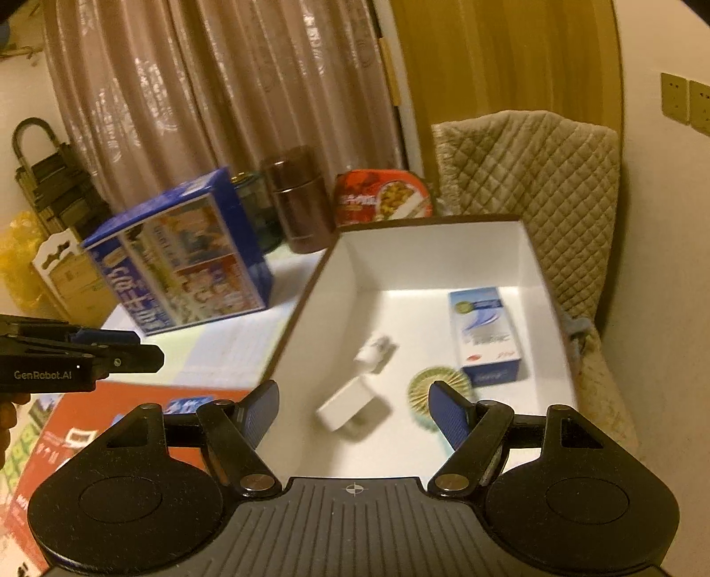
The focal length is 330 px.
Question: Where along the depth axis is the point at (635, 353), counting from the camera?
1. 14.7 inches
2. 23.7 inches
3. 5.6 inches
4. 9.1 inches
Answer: 2

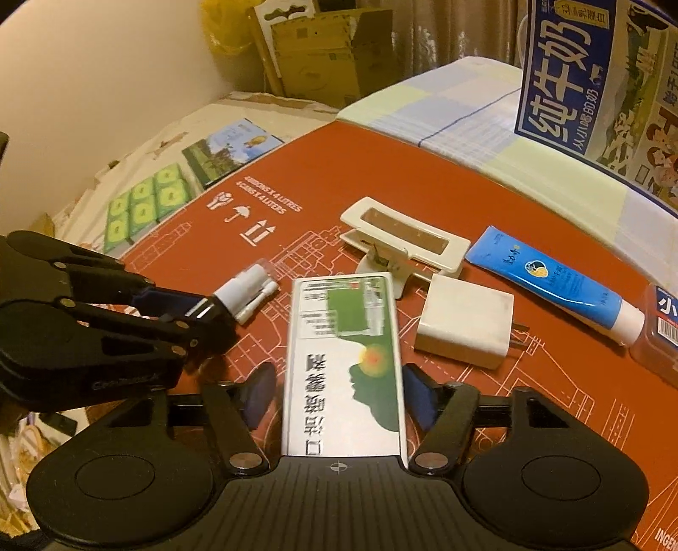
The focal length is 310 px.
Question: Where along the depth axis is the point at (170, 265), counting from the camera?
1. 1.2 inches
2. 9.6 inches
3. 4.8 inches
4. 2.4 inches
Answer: 2

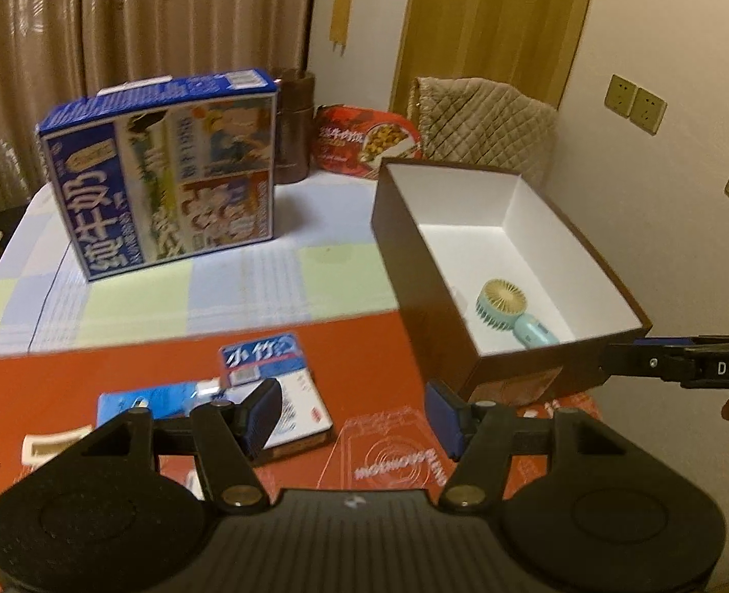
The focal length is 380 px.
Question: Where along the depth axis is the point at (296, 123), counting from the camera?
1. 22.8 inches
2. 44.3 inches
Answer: 1

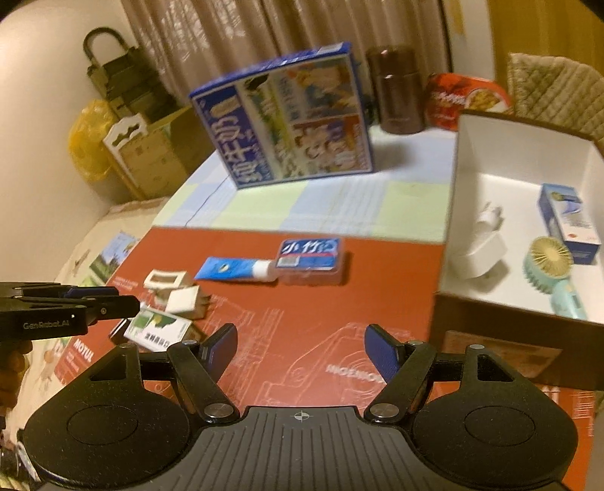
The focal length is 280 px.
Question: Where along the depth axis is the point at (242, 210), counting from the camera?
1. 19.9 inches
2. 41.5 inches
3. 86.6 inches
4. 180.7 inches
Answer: 1

